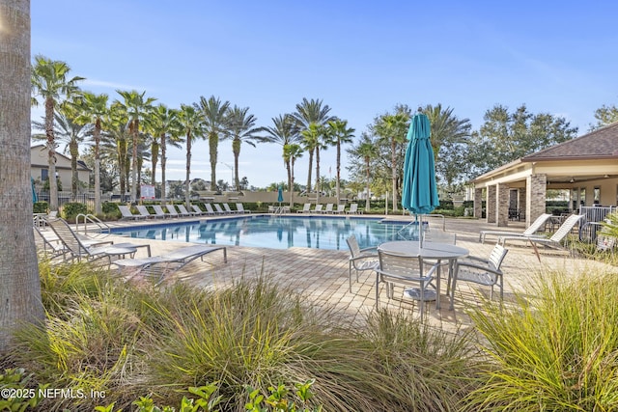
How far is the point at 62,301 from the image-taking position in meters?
2.84

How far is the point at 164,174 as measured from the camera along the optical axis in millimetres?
26297

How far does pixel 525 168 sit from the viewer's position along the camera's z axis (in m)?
12.0

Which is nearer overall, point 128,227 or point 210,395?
point 210,395

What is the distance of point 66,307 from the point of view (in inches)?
106

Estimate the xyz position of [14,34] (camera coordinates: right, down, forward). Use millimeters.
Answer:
(-2363, -1381, 2477)

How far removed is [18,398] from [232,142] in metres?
30.9

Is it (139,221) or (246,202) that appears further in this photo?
(246,202)

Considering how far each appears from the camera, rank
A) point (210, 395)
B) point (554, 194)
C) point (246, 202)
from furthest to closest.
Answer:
point (554, 194) → point (246, 202) → point (210, 395)

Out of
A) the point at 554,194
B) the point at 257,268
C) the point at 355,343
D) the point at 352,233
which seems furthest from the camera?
the point at 554,194

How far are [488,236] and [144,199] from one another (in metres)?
21.7

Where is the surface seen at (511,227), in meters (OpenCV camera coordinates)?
(10.11, 1.06, 15.41)

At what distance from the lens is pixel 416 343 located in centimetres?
207

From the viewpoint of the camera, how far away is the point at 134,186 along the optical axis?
878 inches

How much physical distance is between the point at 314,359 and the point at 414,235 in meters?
12.0

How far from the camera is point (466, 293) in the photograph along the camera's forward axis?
4586mm

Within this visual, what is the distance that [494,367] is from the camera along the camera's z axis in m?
1.80

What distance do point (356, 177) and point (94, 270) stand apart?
104 feet

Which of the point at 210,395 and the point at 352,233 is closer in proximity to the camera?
the point at 210,395

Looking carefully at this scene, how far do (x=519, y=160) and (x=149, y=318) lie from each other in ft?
43.0

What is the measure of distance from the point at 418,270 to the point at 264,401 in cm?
269

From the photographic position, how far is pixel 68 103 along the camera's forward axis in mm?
16797

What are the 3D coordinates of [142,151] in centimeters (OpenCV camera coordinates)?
(-1863, -605, 3447)
